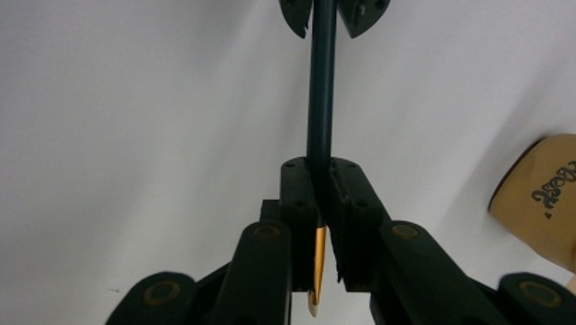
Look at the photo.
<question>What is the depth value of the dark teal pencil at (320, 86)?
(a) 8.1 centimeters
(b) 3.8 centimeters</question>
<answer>(a)</answer>
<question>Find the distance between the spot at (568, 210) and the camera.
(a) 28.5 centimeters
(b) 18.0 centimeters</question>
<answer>(b)</answer>
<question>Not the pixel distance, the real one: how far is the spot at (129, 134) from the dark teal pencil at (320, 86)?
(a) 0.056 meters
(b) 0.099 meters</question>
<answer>(b)</answer>
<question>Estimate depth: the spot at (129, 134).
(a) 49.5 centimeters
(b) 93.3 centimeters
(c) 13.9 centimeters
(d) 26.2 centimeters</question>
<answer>(c)</answer>
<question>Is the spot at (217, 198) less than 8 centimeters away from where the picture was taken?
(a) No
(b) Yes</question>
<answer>(a)</answer>
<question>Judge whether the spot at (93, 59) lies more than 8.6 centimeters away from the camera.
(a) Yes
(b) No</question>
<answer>(a)</answer>
